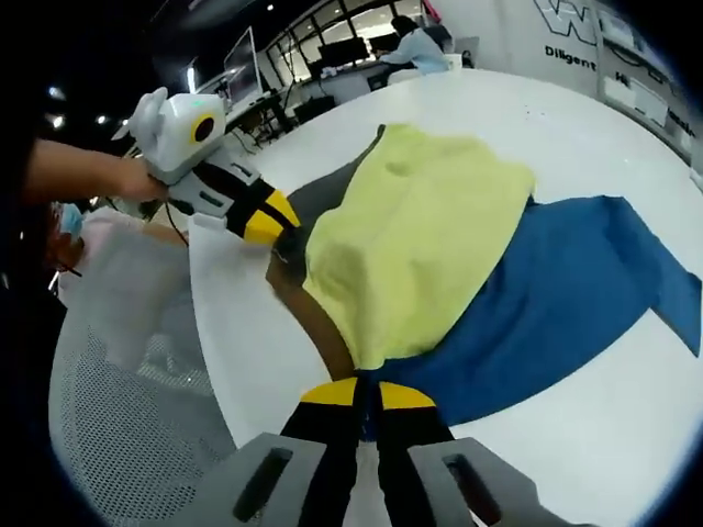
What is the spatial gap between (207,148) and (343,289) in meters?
0.178

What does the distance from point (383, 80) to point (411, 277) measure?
2262mm

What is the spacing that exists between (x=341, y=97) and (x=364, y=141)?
223.7cm

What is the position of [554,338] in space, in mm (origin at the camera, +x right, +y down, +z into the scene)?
(110, 37, 97)

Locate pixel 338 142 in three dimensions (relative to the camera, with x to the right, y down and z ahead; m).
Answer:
(-0.042, -0.220, 0.340)

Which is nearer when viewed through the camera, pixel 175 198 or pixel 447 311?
pixel 447 311

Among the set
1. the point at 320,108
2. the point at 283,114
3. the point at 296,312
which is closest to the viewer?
the point at 296,312

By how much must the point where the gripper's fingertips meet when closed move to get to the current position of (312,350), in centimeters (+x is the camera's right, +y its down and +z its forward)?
(-4.5, -0.5, 1.7)

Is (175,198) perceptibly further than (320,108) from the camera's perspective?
No

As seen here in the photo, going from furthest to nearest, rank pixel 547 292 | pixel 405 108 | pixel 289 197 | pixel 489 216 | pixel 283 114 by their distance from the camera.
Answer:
pixel 283 114
pixel 405 108
pixel 289 197
pixel 489 216
pixel 547 292

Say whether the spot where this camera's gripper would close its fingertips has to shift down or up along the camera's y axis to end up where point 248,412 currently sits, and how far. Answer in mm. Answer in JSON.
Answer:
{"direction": "down", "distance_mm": 44}

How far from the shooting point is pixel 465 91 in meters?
0.382

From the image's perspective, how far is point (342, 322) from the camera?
142mm

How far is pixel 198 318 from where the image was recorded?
0.208m

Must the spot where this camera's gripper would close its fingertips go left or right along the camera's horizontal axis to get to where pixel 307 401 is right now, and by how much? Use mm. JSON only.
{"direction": "left", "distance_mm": 35}

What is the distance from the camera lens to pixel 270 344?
0.519 feet

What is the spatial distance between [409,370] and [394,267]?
0.057m

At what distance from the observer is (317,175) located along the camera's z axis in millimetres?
285

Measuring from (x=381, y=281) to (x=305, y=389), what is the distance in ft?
0.271

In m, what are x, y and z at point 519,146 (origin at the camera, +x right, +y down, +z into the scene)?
(0.191, -0.159, 0.208)

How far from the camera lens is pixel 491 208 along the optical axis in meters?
0.139

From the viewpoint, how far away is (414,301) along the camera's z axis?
12.5 cm

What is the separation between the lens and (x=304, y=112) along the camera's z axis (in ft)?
6.778

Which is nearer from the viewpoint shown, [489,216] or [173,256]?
[489,216]

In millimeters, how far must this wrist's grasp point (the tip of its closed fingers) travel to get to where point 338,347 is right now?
30

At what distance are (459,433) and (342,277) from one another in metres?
0.114

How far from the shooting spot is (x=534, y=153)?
19.4 centimetres
